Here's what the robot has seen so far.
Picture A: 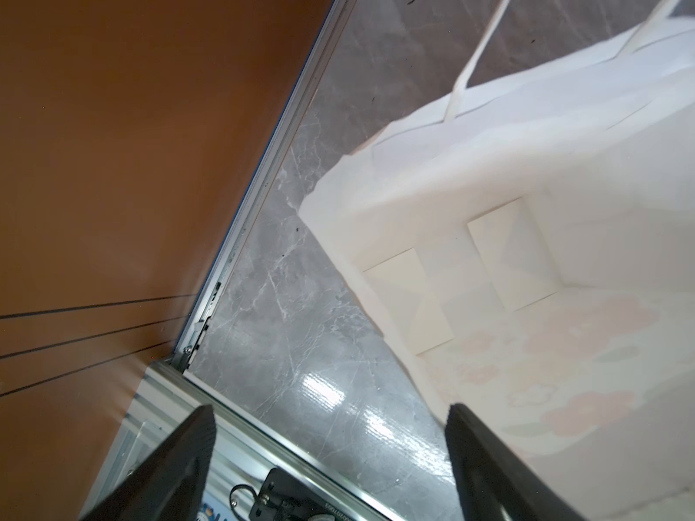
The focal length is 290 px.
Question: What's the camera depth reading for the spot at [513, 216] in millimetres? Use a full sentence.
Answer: Judging by eye, the spot at [513, 216] is 359 millimetres from the camera.

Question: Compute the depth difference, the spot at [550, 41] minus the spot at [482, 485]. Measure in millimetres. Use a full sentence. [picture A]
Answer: The difference in camera distance, the spot at [550, 41] minus the spot at [482, 485], is 282 millimetres.

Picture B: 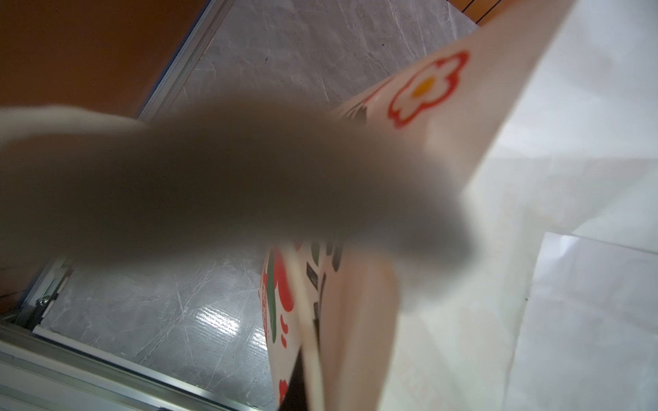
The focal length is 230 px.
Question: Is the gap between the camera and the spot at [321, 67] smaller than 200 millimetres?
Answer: no

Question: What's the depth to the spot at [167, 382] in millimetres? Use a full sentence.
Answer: The estimated depth of the spot at [167, 382] from the camera is 297 millimetres.

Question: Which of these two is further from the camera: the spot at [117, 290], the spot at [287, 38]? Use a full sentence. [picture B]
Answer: For the spot at [117, 290] versus the spot at [287, 38], the deeper object is the spot at [287, 38].

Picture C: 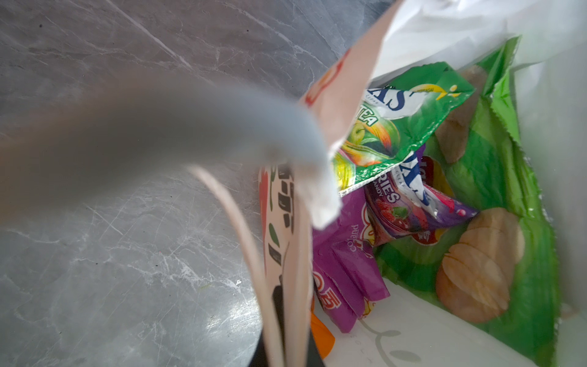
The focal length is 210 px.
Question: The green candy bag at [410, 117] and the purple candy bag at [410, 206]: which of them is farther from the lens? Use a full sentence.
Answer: From the camera's viewpoint, the farther of the green candy bag at [410, 117] and the purple candy bag at [410, 206] is the purple candy bag.

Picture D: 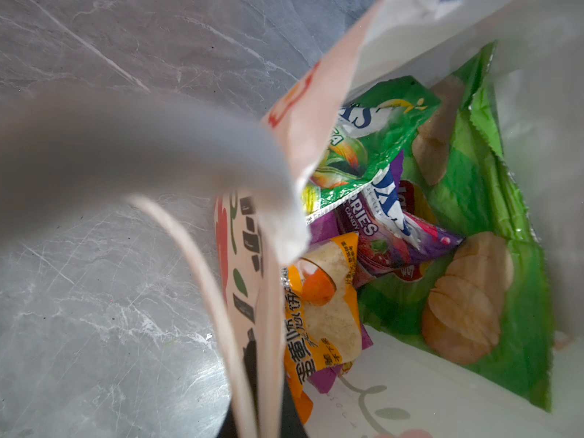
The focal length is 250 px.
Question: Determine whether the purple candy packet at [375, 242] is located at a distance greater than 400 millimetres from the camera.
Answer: no

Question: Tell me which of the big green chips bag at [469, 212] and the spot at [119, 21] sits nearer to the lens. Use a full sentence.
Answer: In the comparison between the big green chips bag at [469, 212] and the spot at [119, 21], the closer to the camera is the big green chips bag at [469, 212].

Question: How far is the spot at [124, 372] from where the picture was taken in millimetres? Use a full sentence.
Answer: The distance between the lens and the spot at [124, 372] is 251 millimetres.

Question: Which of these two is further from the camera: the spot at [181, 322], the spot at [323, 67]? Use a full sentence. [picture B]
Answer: From the camera's viewpoint, the farther of the spot at [181, 322] and the spot at [323, 67] is the spot at [323, 67].

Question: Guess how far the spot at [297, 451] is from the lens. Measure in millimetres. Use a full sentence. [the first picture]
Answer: Seen from the camera, the spot at [297, 451] lies at a depth of 378 millimetres.

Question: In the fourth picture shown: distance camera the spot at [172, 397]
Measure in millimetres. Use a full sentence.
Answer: In camera coordinates, the spot at [172, 397] has a depth of 265 millimetres.

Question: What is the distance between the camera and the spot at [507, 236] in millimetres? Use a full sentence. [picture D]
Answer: The spot at [507, 236] is at a depth of 147 millimetres.

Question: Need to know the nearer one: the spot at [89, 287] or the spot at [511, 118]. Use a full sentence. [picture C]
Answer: In the depth comparison of the spot at [89, 287] and the spot at [511, 118], the closer one is the spot at [511, 118].

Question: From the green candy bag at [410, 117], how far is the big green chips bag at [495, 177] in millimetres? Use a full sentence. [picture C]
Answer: The green candy bag at [410, 117] and the big green chips bag at [495, 177] are 72 millimetres apart.

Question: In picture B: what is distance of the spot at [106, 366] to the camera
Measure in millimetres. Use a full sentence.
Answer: The distance from the camera to the spot at [106, 366] comes out to 285 millimetres.

